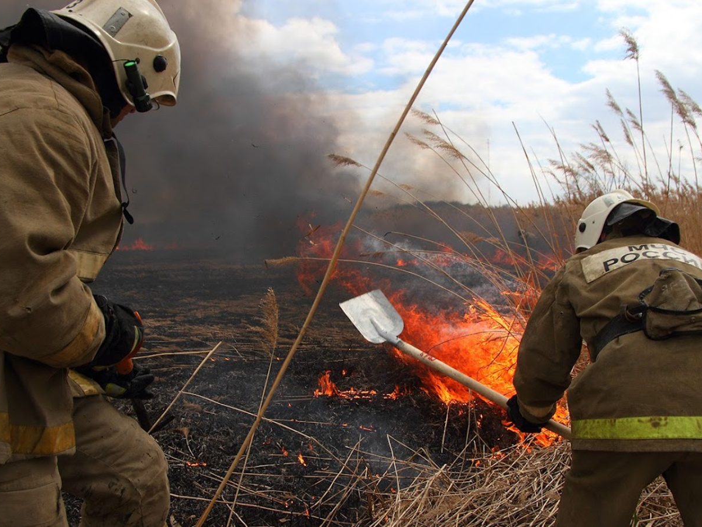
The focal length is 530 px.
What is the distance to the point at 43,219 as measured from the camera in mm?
1420

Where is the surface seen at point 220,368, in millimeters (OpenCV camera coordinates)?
(-1045, 847, 4319)

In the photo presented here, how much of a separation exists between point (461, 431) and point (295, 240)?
25.3ft

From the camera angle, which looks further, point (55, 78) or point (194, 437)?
point (194, 437)

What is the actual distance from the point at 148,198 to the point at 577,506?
1122cm

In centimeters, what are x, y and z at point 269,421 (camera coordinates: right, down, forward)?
(-54, 106, 356)

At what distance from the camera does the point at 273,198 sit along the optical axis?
1164 centimetres

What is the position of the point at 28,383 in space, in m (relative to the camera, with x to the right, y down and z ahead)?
(-0.93, 0.35, 1.58)

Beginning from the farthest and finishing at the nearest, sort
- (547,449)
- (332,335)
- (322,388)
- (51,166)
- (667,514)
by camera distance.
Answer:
(332,335), (322,388), (547,449), (667,514), (51,166)

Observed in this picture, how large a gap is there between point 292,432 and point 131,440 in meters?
1.70

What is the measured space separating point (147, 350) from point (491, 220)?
296cm

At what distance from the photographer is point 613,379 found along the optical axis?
1.87 m

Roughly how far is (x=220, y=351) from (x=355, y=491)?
6.85 feet

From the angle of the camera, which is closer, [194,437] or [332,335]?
[194,437]

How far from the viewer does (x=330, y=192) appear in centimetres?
1159

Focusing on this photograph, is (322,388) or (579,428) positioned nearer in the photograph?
(579,428)

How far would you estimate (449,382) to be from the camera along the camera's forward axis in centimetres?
434

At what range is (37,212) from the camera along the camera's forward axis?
4.64ft

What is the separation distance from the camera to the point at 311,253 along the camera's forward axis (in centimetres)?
983

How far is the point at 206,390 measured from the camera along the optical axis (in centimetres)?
390

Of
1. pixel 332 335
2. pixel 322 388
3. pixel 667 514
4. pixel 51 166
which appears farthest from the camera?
pixel 332 335

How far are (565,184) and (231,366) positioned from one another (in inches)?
123

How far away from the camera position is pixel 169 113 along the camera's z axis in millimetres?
11304
